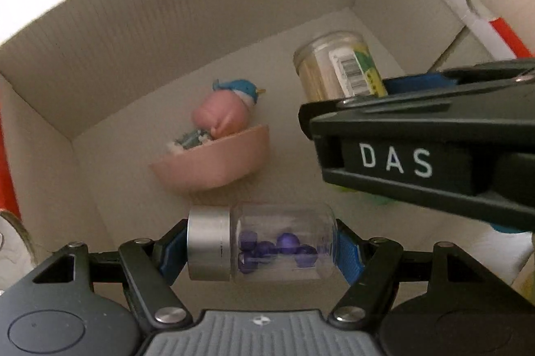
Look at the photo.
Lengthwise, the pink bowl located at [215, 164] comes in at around 7 cm.
